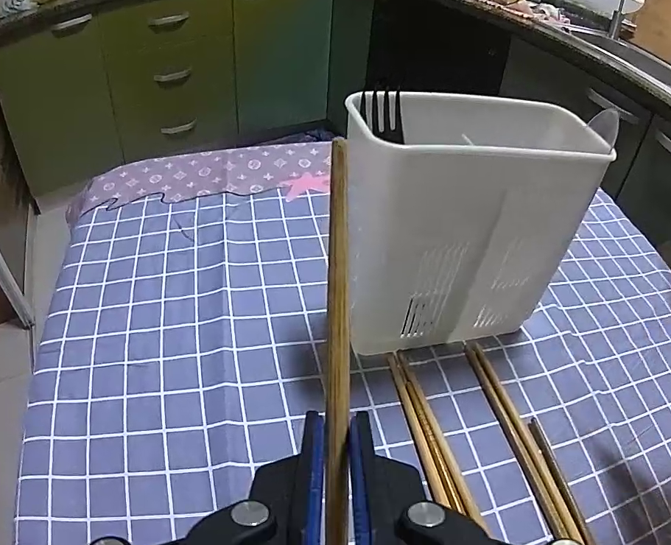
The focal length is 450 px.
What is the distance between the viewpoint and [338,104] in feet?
5.984

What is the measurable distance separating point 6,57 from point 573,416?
172.0 centimetres

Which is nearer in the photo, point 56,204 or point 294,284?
point 294,284

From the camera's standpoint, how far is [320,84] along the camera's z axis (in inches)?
71.66

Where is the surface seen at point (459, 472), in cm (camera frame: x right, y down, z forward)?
(7.3, 11.6, 24.0)

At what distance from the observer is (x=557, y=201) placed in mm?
224

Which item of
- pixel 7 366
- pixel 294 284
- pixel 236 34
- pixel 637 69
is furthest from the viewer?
pixel 236 34

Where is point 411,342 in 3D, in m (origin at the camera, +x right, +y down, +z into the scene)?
(0.051, 0.046, 0.297)

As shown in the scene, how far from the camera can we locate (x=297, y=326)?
0.317m

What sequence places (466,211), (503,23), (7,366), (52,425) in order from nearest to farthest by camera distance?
(466,211), (52,425), (503,23), (7,366)

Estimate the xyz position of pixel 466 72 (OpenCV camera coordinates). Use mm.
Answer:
(353, -551, 1118)

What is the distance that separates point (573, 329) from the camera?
331mm

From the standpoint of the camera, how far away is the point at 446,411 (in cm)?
27.4

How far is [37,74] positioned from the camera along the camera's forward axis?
119.8 cm

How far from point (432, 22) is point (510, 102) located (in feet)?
3.651

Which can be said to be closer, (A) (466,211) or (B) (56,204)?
(A) (466,211)

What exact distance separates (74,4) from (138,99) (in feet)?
1.506

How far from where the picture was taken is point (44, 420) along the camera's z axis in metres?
0.246

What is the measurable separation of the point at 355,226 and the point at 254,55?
160.6 centimetres

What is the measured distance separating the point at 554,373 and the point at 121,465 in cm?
30.0

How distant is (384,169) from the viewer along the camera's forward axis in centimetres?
19.6

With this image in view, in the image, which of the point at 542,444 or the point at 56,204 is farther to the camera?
the point at 56,204

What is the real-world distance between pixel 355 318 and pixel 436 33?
1169 mm
